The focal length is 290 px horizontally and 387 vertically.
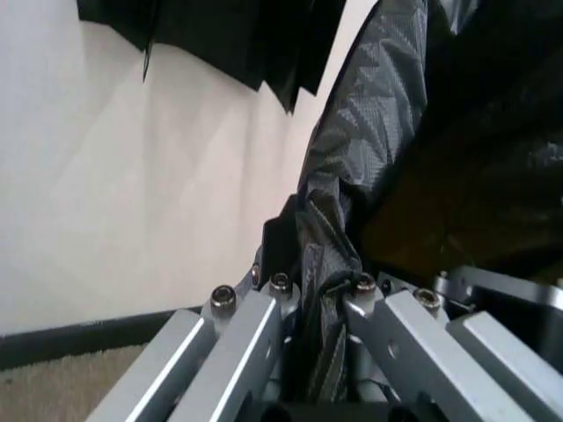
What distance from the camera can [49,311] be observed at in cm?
42.5

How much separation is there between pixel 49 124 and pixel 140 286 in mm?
227

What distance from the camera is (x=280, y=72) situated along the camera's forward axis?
1.089 ft

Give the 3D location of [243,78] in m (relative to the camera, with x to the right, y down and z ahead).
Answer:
(-0.048, -0.135, 0.383)

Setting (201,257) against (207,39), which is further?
(201,257)

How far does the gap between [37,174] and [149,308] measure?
238mm

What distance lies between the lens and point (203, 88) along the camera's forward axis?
0.379 m

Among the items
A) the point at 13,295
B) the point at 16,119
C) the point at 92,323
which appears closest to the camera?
the point at 16,119

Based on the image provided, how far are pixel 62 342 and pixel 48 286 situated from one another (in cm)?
8.7

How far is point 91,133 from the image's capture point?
1.132ft

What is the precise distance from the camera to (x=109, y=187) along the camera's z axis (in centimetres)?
38.3

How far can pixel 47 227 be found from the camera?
1.217 ft

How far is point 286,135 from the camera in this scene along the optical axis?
0.466 metres

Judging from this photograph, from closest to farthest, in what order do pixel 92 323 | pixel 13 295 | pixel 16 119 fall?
pixel 16 119, pixel 13 295, pixel 92 323

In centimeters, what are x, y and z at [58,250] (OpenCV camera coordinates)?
(-30.3, 3.8, 39.0)

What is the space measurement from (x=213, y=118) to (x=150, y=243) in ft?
0.589

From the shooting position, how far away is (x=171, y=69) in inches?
13.86

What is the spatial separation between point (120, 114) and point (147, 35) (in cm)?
8.3

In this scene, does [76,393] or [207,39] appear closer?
[207,39]

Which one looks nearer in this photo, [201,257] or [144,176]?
[144,176]

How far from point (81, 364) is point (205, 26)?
1.456 ft

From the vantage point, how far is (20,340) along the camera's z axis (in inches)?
16.52

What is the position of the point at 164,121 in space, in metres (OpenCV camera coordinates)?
(-0.152, -0.090, 0.377)
